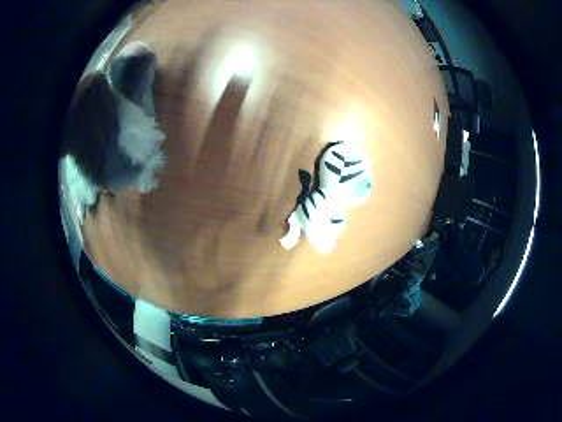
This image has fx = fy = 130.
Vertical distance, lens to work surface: 12.1 centimetres
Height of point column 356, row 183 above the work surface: 4.7 centimetres
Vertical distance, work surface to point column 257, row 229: 0.0 centimetres
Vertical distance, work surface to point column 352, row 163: 4.0 centimetres
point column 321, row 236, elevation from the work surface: 4.6 centimetres
